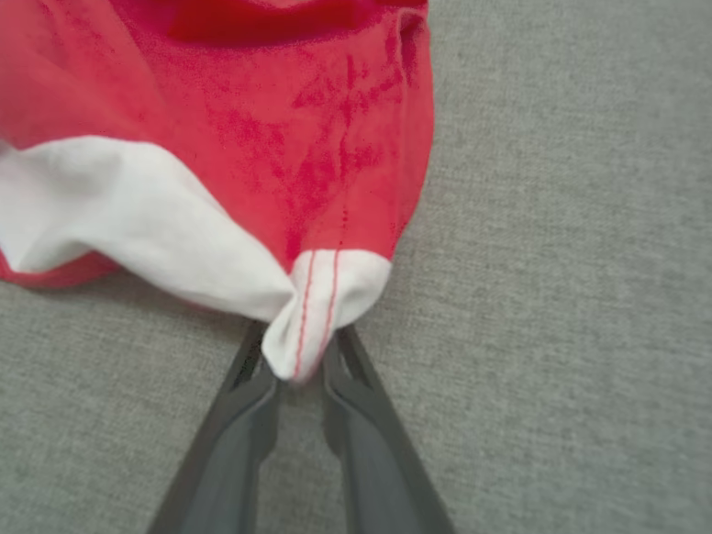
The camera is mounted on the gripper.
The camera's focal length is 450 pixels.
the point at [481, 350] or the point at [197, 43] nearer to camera the point at [481, 350]
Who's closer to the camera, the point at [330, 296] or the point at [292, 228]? the point at [330, 296]
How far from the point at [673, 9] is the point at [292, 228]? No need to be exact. 174 millimeters
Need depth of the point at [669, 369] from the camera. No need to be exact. 106 millimeters
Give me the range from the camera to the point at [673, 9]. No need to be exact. 187 millimeters
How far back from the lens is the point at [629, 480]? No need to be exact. 94 millimeters
